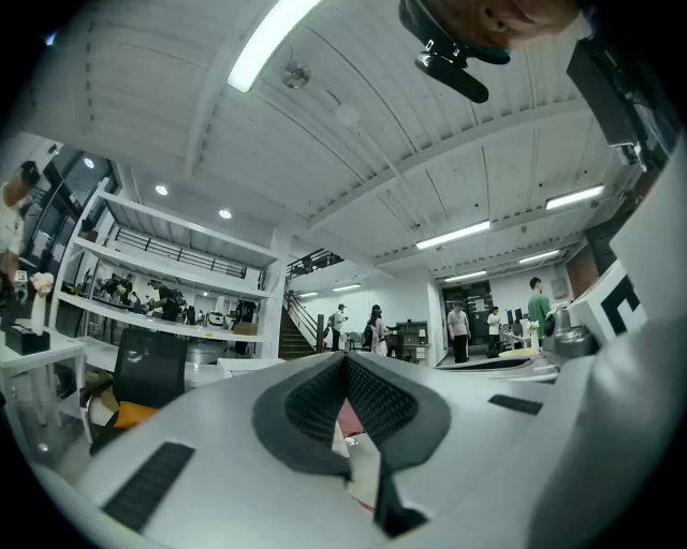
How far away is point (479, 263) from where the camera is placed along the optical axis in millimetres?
3829

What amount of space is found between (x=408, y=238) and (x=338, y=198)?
1.655 m

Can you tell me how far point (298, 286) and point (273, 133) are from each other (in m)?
5.283

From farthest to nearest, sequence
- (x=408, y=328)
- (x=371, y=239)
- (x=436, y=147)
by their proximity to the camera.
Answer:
(x=408, y=328)
(x=371, y=239)
(x=436, y=147)

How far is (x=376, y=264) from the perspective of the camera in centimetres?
384.3

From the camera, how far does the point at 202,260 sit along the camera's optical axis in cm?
500.7

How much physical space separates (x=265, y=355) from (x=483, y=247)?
187.56 inches

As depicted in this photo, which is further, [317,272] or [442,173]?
[317,272]

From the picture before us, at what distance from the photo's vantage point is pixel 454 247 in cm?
327.9

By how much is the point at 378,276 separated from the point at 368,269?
1218 mm

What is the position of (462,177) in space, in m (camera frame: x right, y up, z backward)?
(1.493, 1.234, -1.600)

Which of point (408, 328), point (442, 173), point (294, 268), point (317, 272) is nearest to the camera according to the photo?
point (442, 173)

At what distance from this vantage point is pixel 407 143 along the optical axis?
4.354 feet

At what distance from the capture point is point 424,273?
13.897ft

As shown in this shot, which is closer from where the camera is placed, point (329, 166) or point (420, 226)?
point (329, 166)

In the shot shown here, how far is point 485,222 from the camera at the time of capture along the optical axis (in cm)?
175.7

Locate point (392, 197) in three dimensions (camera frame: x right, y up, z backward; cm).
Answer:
(66.9, 106.9, -207.6)

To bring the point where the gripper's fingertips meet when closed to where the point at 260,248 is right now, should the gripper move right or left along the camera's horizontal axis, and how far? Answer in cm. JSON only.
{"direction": "left", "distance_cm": 82.5}

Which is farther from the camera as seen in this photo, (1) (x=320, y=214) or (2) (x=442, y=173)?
(1) (x=320, y=214)

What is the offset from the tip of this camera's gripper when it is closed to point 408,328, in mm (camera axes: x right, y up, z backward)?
(1710, -1394, -3931)

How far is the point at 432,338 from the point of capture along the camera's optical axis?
3.668 meters

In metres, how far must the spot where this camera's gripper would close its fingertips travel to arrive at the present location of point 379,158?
1.983

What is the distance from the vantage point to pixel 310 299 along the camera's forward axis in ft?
20.631

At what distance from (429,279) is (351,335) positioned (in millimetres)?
2751

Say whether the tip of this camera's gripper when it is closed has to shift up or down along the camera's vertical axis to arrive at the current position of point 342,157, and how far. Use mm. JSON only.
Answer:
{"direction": "up", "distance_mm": 1330}

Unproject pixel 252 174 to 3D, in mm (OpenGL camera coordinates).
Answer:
(-1138, 1258, -1677)

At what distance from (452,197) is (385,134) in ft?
4.423
